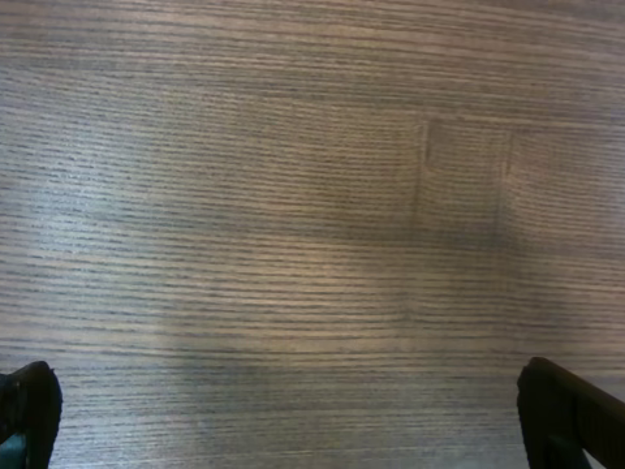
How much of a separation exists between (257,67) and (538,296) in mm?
149

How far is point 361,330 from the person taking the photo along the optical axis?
16.8 centimetres

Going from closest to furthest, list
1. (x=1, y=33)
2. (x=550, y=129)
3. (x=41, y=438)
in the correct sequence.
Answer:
(x=41, y=438) → (x=1, y=33) → (x=550, y=129)

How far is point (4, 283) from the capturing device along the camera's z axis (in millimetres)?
144

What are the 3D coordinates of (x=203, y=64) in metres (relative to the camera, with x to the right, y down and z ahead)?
(-0.040, -0.062, 0.153)

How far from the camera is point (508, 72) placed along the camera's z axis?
0.575 ft

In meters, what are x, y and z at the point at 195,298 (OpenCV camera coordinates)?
(-0.044, 0.024, 0.156)

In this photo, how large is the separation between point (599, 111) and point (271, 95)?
0.141 meters

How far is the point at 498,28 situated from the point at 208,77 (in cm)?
11.8

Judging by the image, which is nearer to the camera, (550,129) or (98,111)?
(98,111)

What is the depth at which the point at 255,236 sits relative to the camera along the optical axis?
0.159 meters

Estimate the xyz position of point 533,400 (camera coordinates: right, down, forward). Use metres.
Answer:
(0.041, 0.031, 0.079)

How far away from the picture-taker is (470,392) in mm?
178

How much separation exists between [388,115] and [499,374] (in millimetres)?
109

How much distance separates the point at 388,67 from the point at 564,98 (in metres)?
0.078

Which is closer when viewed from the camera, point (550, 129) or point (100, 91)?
point (100, 91)

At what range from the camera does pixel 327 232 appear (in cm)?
16.4

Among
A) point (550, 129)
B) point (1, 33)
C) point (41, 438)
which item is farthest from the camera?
point (550, 129)

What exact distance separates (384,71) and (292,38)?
1.49 inches

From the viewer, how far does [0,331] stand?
0.145 metres

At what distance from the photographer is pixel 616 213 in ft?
0.613

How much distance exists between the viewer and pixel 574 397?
2.80 inches
